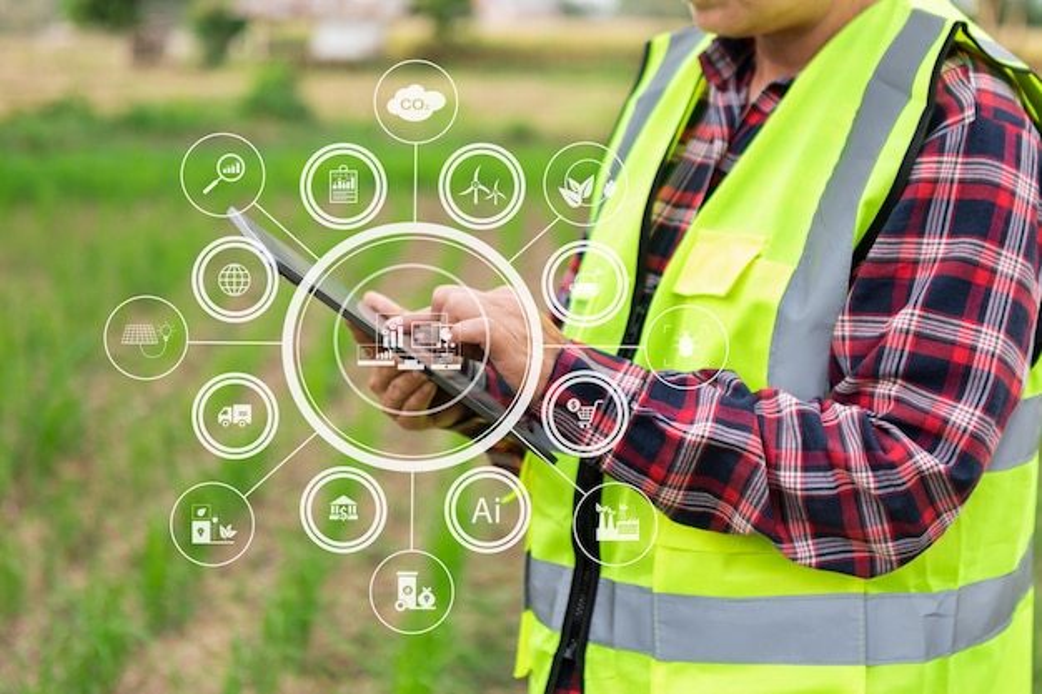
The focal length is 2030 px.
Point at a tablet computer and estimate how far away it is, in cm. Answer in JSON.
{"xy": [401, 348], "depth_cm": 122.1}
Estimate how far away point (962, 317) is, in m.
1.15
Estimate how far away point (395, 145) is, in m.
1.29
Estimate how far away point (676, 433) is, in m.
1.17
